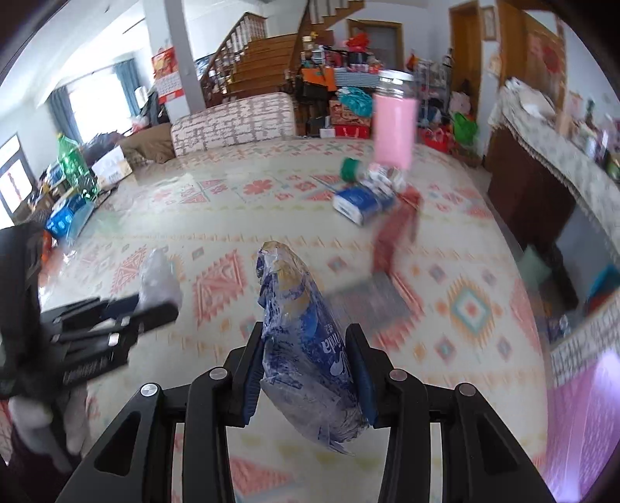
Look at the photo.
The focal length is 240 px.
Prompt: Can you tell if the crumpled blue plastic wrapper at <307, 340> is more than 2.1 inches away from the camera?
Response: Yep.

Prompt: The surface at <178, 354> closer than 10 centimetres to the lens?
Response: Nope.

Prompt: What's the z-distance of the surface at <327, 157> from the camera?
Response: It's 44.8 centimetres away.

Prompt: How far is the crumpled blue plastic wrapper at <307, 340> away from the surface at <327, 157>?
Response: I get 44.0 centimetres.

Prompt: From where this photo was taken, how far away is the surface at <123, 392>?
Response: Estimated at 17.5 centimetres.

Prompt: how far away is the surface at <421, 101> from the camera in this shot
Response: About 262.8 centimetres from the camera.

